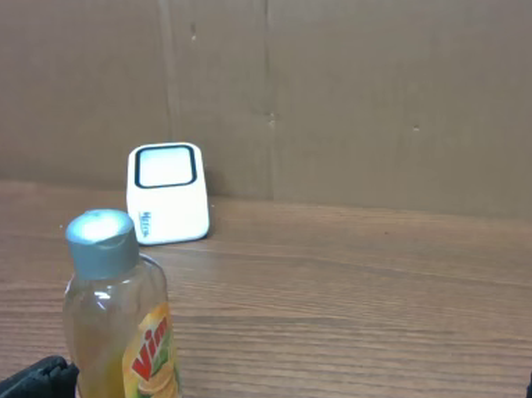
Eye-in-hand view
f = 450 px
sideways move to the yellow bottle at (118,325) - left: 9.8cm
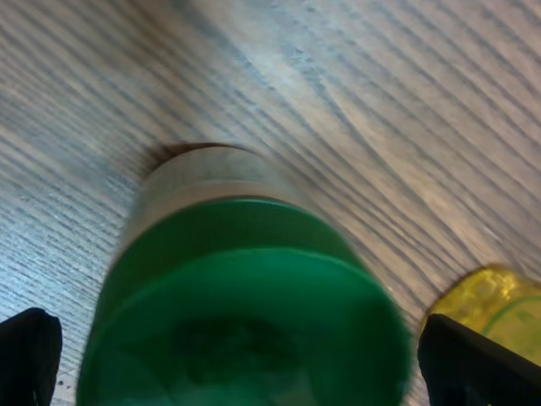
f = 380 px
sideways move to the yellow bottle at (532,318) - right: 11.8cm
